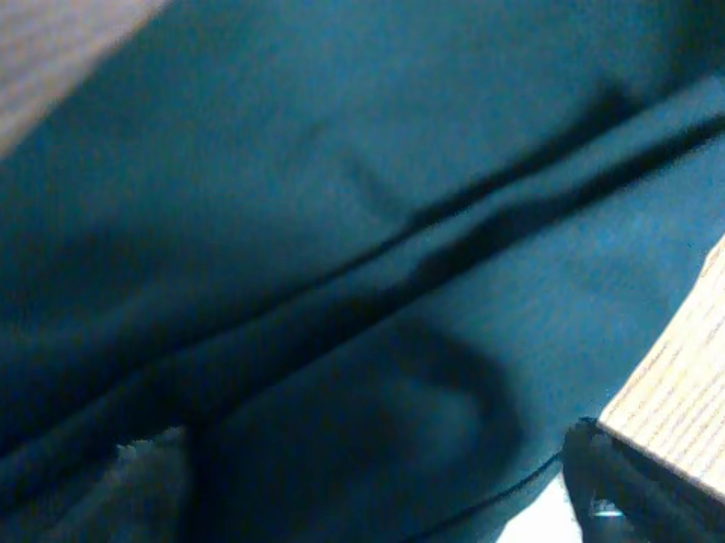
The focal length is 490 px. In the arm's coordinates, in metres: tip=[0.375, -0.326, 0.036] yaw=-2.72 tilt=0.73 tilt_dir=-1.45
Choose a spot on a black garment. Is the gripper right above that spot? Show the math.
Black garment: at (331, 248)
Where the gripper would land: (336, 429)
Offset right in the picture ≈ -0.002 m
Offset up in the picture ≈ 0.051 m
Picture right, in the arm's axes = (cos(yaw), sin(yaw)) = (cos(-2.72), sin(-2.72)) = (-0.912, -0.409)
Picture up, in the arm's axes = (-sin(yaw), cos(yaw)) = (0.409, -0.912)
Move = offset right · picture right + offset up · picture up = -0.002 · (-0.912, -0.409) + 0.051 · (0.409, -0.912) = (0.023, -0.046) m
New position = tip + move = (0.375, -0.326) + (0.023, -0.046) = (0.398, -0.372) m
Distance to move = √(0.023² + (-0.046)²) = 0.051 m
Lined up (within 0.02 m)? 0.051 ≥ 0.02, so no
